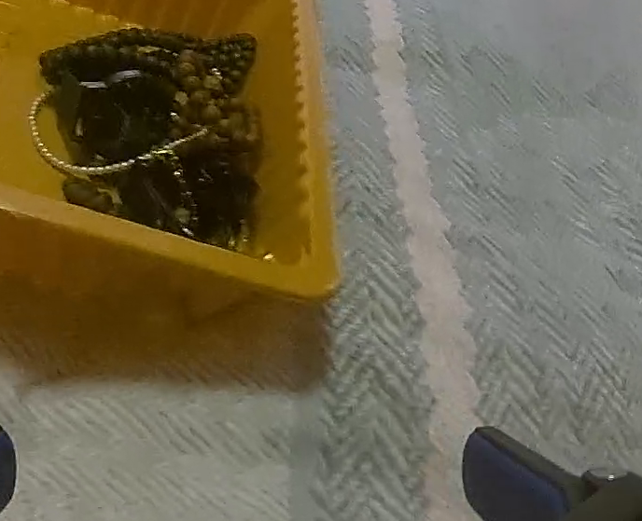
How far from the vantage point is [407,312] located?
0.285m

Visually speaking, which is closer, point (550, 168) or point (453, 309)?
point (453, 309)

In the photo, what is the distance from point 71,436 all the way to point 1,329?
0.050m

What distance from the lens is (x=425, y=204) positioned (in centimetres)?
34.6

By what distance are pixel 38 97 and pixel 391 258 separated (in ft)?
0.618

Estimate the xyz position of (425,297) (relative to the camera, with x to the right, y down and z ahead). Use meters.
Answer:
(0.045, 0.016, 0.293)

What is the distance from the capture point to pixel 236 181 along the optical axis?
0.955 ft

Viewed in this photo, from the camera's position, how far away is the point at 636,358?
0.992 ft

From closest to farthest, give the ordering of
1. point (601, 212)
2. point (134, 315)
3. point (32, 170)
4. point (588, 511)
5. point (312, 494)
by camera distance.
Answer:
point (588, 511)
point (312, 494)
point (134, 315)
point (32, 170)
point (601, 212)

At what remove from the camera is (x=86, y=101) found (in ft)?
0.957

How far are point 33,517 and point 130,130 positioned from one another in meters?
0.175

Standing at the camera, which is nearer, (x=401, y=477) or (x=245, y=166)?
(x=401, y=477)

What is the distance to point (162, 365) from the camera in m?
0.239

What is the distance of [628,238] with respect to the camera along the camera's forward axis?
0.366 m

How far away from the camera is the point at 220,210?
0.278 meters

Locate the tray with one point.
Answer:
(35, 197)

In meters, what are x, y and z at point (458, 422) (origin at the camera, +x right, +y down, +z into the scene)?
(0.053, 0.061, 0.256)

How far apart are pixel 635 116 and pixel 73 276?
40.8 cm

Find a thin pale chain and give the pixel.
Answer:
(73,155)
